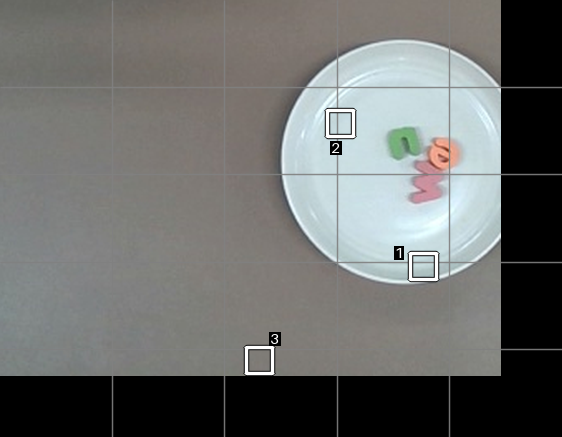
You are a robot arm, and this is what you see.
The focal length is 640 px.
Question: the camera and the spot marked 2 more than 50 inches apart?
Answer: No

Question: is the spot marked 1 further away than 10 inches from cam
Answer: Yes

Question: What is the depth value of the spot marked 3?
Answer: About 21.3 inches.

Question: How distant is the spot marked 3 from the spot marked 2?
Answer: Around 8.0 inches, point to point.

